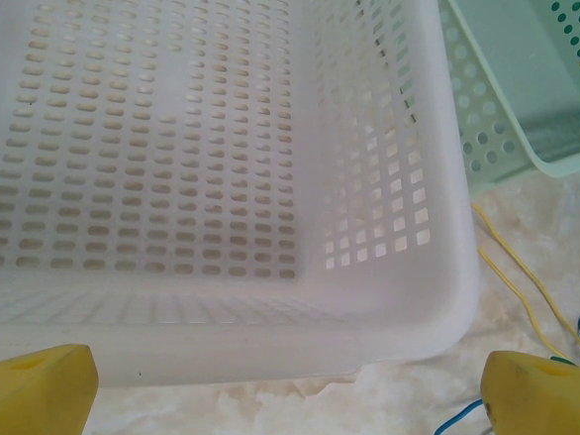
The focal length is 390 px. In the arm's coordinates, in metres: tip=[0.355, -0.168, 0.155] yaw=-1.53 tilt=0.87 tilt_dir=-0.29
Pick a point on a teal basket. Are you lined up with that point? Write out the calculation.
Teal basket: pixel (533, 103)
Spot straight below the gripper: (250, 367)
Offset right in the picture ≈ 0.305 m
Offset up in the picture ≈ 0.249 m
Picture right, in the arm's axes = (cos(yaw), sin(yaw)) = (cos(-1.53), sin(-1.53)) = (0.041, -0.999)
Picture up, in the arm's axes = (-sin(yaw), cos(yaw)) = (0.999, 0.041)
Move = offset right × picture right + offset up × picture up = 0.305 × (0.041, -0.999) + 0.249 × (0.999, 0.041) = (0.261, -0.294) m
New position = tip + move = (0.355, -0.168) + (0.261, -0.294) = (0.616, -0.462) m
Distance to move = √(0.261² + (-0.294)²) = 0.393 m
Lined up (within 0.02 m)? 0.393 ≥ 0.02, so no
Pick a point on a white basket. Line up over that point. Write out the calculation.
White basket: pixel (221, 196)
Spot straight below the gripper: (250, 367)
Offset right in the picture ≈ 0.004 m
Offset up in the picture ≈ 0.102 m
Picture right, in the arm's axes = (cos(yaw), sin(yaw)) = (cos(-1.53), sin(-1.53)) = (0.041, -0.999)
Picture up, in the arm's axes = (-sin(yaw), cos(yaw)) = (0.999, 0.041)
Move = offset right × picture right + offset up × picture up = 0.004 × (0.041, -0.999) + 0.102 × (0.999, 0.041) = (0.102, 0.000) m
New position = tip + move = (0.355, -0.168) + (0.102, 0.000) = (0.457, -0.168) m
Distance to move = √(0.102² + 0.000²) = 0.102 m
Already lined up (within 0.02 m)? 0.102 ≥ 0.02, so no
